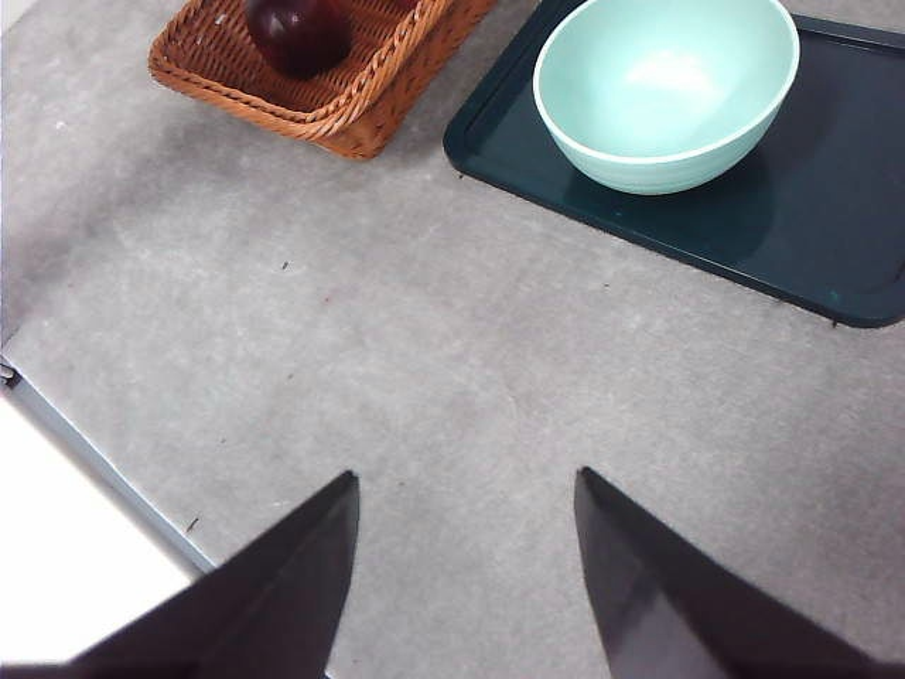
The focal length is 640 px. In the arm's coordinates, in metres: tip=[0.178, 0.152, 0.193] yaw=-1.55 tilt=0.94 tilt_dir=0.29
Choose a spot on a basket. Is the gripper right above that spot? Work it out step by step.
Basket: pixel (340, 106)
Going straight down, the gripper lands at: (602, 606)
Error right in the image ≈ -0.104 m
Error up in the image ≈ 0.246 m
Image right, in the arm's axes = (cos(yaw), sin(yaw)) = (cos(-1.55), sin(-1.55)) = (0.021, -1.000)
Image up, in the arm's axes = (-sin(yaw), cos(yaw)) = (1.000, 0.021)
Move = error right × image right + error up × image up = -0.104 × (0.021, -1.000) + 0.246 × (1.000, 0.021) = (0.244, 0.109) m
New position = tip + move = (0.178, 0.152) + (0.244, 0.109) = (0.422, 0.261) m
Distance to move = √(0.244² + 0.109²) = 0.267 m
Lined up (within 0.02 m)? 0.267 ≥ 0.02, so no
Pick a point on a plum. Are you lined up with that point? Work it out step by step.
Plum: pixel (300, 30)
Going straight down, the gripper lands at: (602, 606)
Error right in the image ≈ -0.148 m
Error up in the image ≈ 0.342 m
Image right, in the arm's axes = (cos(yaw), sin(yaw)) = (cos(-1.55), sin(-1.55)) = (0.021, -1.000)
Image up, in the arm's axes = (-sin(yaw), cos(yaw)) = (1.000, 0.021)
Move = error right × image right + error up × image up = -0.148 × (0.021, -1.000) + 0.342 × (1.000, 0.021) = (0.339, 0.155) m
New position = tip + move = (0.178, 0.152) + (0.339, 0.155) = (0.517, 0.307) m
Distance to move = √(0.339² + 0.155²) = 0.373 m
Lined up (within 0.02 m)? 0.373 ≥ 0.02, so no
